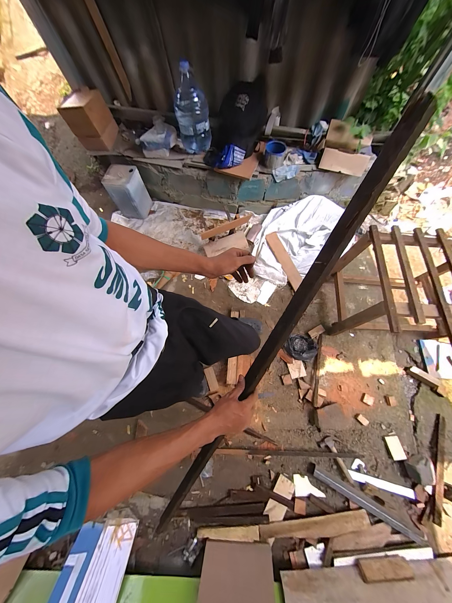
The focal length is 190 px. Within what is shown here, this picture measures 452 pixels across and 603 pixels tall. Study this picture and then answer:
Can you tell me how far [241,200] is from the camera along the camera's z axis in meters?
1.681

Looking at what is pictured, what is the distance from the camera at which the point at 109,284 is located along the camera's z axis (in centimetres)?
25.6

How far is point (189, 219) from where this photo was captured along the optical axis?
180.4 centimetres

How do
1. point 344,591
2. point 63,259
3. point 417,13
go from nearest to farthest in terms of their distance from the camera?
point 63,259 → point 344,591 → point 417,13

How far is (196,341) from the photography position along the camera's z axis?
519 mm

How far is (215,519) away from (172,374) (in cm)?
112.4

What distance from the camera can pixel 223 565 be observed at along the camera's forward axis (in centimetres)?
92.3

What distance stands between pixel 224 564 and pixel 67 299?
1474 millimetres

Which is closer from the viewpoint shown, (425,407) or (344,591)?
(344,591)

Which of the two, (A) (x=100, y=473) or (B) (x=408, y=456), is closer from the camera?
(A) (x=100, y=473)

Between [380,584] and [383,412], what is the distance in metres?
0.726

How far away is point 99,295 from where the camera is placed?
244 mm

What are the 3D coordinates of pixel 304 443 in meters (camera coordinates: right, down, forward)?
(0.472, 0.853, 1.148)

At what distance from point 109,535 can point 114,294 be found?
1.540 metres

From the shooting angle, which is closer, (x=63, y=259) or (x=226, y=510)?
(x=63, y=259)

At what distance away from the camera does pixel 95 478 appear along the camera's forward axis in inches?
11.58

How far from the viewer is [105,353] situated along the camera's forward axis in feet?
0.871

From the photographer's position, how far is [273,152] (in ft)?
4.740

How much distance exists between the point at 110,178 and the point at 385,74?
2.062 meters

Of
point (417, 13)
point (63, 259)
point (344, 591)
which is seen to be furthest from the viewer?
point (417, 13)

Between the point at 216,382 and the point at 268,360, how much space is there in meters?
0.956

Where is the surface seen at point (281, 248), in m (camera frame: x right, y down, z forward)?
(0.471, -0.447, 1.606)

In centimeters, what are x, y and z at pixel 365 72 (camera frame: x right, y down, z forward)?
(84.1, -137.9, 114.9)
